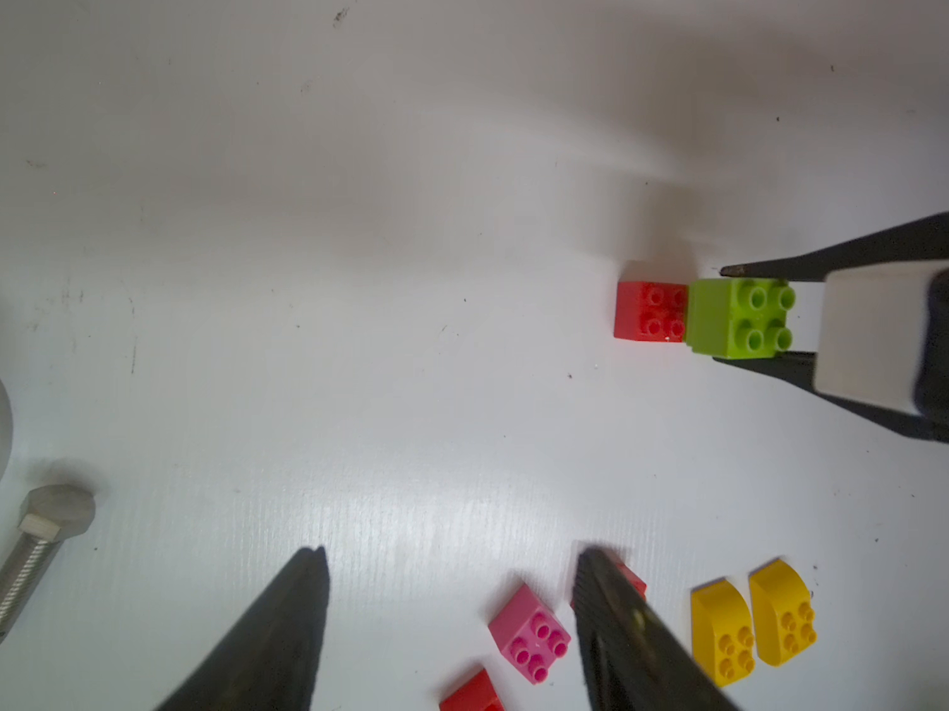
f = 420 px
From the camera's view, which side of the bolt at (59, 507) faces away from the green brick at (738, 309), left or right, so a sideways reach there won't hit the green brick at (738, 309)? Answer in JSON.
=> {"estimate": "left"}
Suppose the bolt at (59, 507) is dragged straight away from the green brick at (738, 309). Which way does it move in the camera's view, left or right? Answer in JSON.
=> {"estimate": "left"}
